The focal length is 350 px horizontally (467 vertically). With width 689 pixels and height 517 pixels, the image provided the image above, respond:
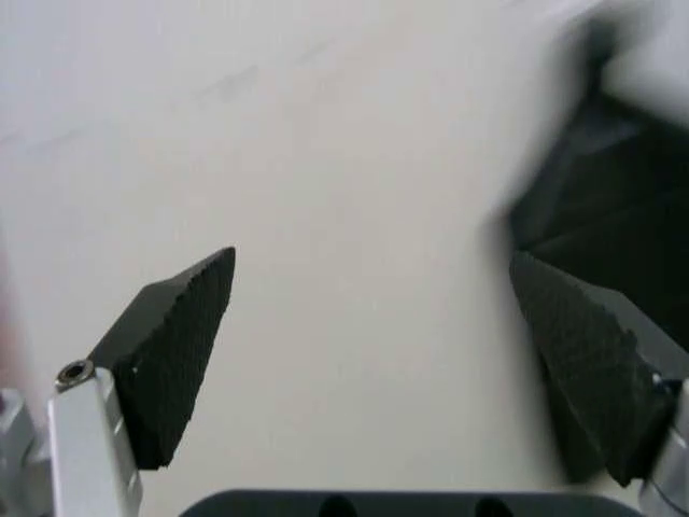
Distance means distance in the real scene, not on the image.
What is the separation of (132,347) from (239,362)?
373 mm

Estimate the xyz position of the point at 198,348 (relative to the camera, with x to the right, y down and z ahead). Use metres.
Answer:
(-0.041, 0.018, 0.099)

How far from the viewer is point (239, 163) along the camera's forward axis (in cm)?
42.8

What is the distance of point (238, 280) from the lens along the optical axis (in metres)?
0.43

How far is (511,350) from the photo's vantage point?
445 millimetres

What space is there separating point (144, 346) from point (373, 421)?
395 millimetres

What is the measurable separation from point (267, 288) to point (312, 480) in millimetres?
190

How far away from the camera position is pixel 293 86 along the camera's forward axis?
1.410ft

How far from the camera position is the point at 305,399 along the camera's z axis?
1.426 feet

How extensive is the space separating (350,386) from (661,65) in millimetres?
507

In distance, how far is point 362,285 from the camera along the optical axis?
43.6cm

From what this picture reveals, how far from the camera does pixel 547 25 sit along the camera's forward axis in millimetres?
444

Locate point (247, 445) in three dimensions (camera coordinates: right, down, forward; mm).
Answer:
(-120, 171, 433)

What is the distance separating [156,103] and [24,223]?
19.2 cm

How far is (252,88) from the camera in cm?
42.7

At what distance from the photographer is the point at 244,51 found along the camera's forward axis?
0.43m

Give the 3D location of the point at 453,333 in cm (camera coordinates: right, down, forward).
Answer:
(14.0, 6.8, 44.2)

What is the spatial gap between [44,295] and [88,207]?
0.10 meters
